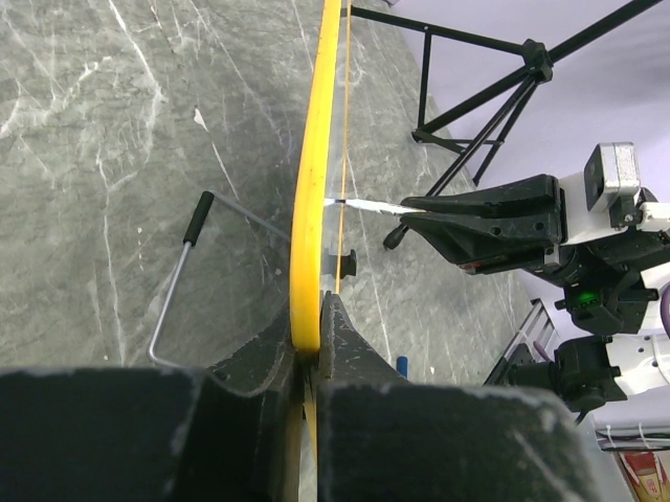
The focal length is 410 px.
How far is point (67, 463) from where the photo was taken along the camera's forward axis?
3.0 cm

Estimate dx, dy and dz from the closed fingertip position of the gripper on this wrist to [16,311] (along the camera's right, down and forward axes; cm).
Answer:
(-17.8, 1.6, 8.6)

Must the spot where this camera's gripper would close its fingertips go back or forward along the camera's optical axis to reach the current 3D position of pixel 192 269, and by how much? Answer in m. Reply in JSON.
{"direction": "forward", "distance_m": 0.175}

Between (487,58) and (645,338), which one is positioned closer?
(645,338)

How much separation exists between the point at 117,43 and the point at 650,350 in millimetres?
657

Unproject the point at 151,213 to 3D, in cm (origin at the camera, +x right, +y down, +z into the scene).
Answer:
(-14.1, -3.1, 31.6)

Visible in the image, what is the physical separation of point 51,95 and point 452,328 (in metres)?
0.514

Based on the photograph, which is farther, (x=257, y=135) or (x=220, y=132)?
(x=257, y=135)

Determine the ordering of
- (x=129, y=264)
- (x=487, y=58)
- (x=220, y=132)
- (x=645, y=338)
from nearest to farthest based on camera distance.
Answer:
1. (x=129, y=264)
2. (x=220, y=132)
3. (x=645, y=338)
4. (x=487, y=58)

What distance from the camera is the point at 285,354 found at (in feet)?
0.297

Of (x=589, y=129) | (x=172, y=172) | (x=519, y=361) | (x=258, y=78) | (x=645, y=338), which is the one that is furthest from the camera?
(x=589, y=129)

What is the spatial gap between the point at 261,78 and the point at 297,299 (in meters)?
0.438

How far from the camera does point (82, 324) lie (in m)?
0.256

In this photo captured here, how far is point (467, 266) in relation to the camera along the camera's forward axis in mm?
390

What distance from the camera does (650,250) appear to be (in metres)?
0.359

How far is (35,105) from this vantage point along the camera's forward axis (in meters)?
0.282

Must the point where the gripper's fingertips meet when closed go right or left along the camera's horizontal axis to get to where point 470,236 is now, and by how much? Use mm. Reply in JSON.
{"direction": "right", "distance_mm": 127}

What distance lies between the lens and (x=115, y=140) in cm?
31.6

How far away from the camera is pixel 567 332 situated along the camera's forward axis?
85.1 centimetres

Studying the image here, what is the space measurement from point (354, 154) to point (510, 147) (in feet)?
1.398

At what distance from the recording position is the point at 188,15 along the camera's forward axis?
0.422 m

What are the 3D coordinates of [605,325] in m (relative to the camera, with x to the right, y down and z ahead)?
(0.277, 0.074, 0.413)

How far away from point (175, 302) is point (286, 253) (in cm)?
12.6

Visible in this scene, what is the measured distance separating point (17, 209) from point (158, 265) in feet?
0.302

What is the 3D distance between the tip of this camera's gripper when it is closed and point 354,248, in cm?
33.3

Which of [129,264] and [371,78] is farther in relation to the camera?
[371,78]

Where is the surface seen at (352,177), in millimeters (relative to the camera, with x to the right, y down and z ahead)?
(24, -99, 530)
